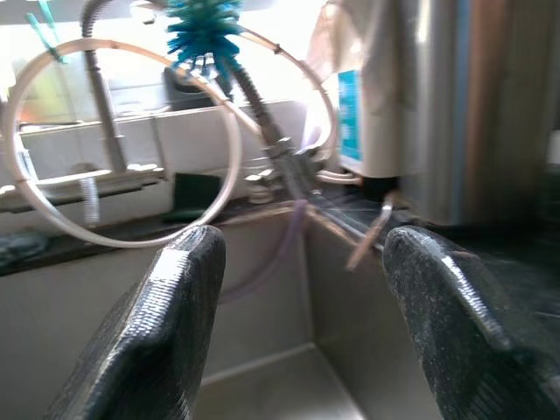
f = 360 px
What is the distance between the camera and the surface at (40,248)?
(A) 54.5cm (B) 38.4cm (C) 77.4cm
B
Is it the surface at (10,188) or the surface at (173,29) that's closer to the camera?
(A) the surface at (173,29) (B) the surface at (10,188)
A
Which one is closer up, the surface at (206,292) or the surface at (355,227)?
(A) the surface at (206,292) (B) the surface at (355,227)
A
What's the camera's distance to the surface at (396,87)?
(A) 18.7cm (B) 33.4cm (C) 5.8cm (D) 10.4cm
B
